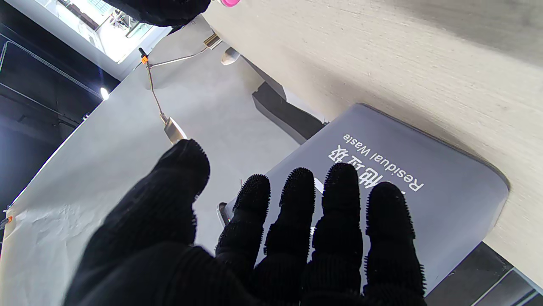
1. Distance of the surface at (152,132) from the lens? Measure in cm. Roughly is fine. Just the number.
88
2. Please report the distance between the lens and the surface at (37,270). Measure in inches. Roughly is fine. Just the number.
30
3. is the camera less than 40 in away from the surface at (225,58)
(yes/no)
Yes.
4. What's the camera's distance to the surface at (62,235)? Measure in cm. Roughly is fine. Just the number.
79
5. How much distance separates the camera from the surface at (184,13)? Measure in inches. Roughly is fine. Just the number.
14
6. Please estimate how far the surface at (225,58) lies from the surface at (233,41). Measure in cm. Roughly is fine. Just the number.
18
